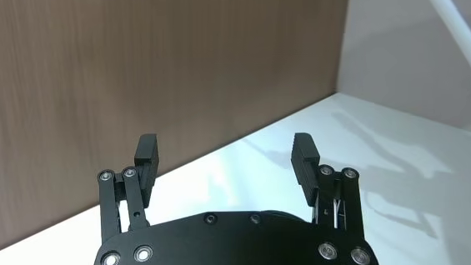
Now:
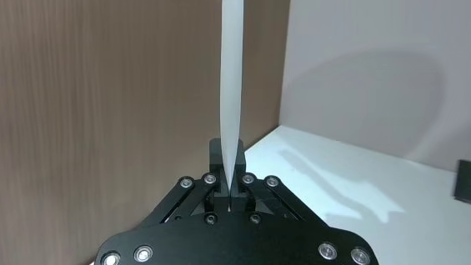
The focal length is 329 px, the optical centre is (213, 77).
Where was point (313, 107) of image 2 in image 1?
[371, 76]
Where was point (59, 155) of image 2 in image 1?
[140, 86]
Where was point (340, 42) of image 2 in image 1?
[402, 9]
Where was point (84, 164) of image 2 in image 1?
[158, 96]
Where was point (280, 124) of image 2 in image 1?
[338, 91]
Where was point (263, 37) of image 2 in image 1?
[321, 4]
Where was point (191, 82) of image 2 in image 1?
[248, 39]
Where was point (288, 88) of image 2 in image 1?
[346, 56]
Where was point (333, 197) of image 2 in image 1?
[379, 154]
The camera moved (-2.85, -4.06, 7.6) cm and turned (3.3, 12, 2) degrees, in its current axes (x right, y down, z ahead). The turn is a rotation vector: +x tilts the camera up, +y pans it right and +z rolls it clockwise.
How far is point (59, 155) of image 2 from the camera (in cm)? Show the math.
Same point in image 1: (140, 86)
Lens distortion: small
With the camera's turn undone = (140, 86) rotated by (-3.3, -12, -2) degrees = (63, 110)
Parallax in y = 110 − 155 = -45 px
Pixels from centre = 110 − 77 = 33 px
Depth = (focal length × move down − pixels from centre × move ahead) ÷ parallax = (329 × (-4.06) − 33 × 7.6) ÷ (-45) = (-1335.74 − 250.8) ÷ (-45) = -1586.54 ÷ (-45) = 35.3 cm
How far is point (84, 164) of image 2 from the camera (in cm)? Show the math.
Same point in image 1: (158, 96)
Lens distortion: small
With the camera's turn undone = (158, 96) rotated by (-3.3, -12, -2) degrees = (84, 120)
Parallax in y = 120 − 164 = -44 px
Pixels from centre = 120 − 77 = 43 px
Depth = (focal length × move down − pixels from centre × move ahead) ÷ parallax = (329 × (-4.06) − 43 × 7.6) ÷ (-44) = (-1335.74 − 326.8) ÷ (-44) = -1662.54 ÷ (-44) = 37.8 cm
